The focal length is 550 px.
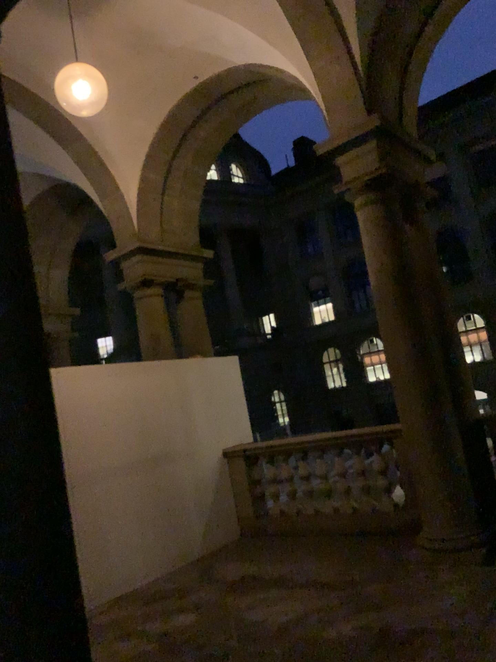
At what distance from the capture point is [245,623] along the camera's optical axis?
3.70 m

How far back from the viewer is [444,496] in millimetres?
4262

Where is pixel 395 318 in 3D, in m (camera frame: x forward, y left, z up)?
(4.49, -1.21, 0.05)

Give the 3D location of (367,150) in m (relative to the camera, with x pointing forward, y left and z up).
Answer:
(4.62, -1.00, 1.45)

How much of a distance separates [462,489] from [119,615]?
2816 millimetres

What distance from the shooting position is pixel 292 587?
4195mm

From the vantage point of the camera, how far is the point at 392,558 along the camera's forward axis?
14.2ft

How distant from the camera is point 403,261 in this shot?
4590 mm

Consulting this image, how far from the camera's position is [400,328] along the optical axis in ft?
14.7

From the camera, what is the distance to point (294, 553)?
16.4 feet

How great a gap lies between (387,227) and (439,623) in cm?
290

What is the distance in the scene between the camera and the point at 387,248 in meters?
4.59

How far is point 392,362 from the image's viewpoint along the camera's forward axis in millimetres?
4496

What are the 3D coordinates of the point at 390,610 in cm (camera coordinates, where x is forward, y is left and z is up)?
(346, -90, -179)
